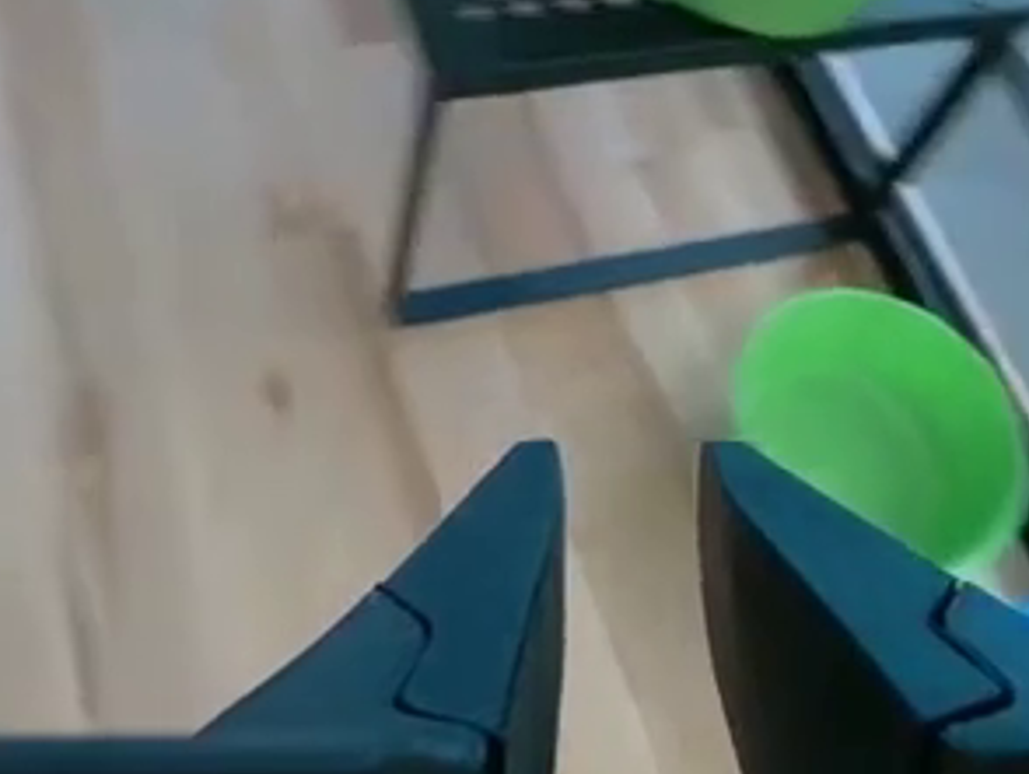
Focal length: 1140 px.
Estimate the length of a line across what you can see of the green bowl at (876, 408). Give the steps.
Real size ≈ 12.0 cm
Edges: (758, 328), (1027, 499)
Size in the image = sqrt((1027 - 758)^2 + (499 - 328)^2) = 319 px
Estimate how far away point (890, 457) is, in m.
0.471
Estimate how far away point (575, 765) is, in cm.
38.8
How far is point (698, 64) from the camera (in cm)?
36.6
